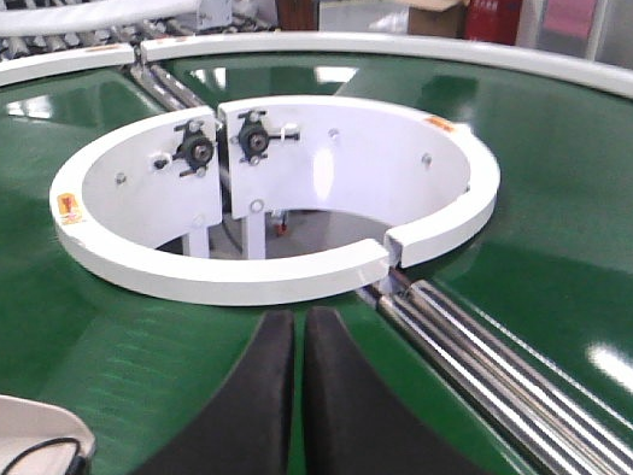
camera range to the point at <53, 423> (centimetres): 48.9
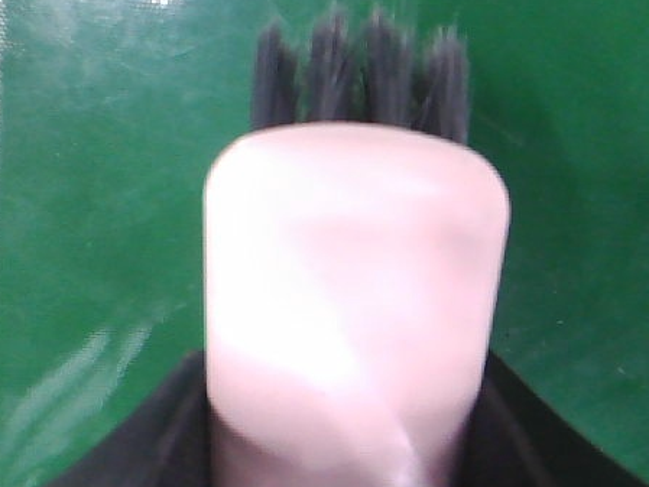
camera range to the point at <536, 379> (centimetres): 21.9
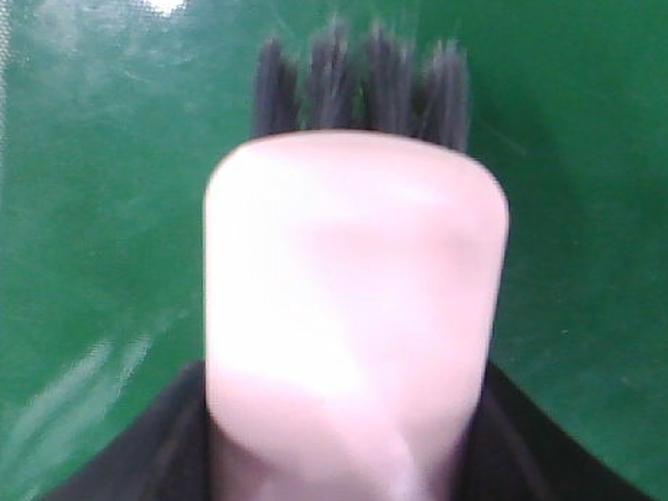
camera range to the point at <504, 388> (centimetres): 11.1
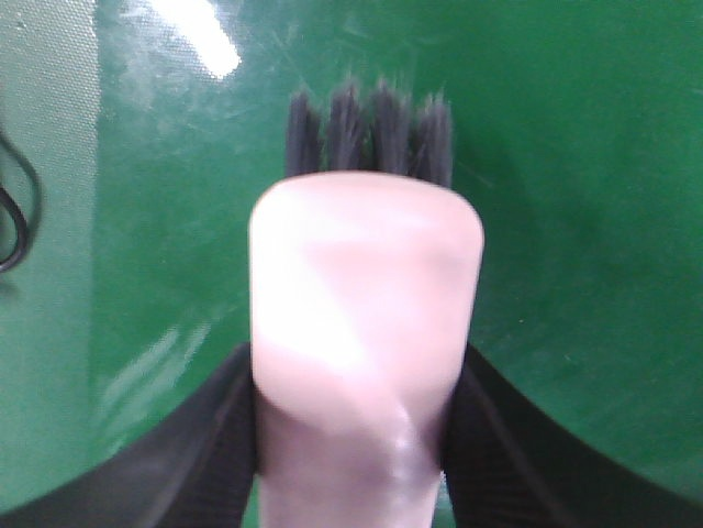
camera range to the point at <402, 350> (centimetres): 9.4
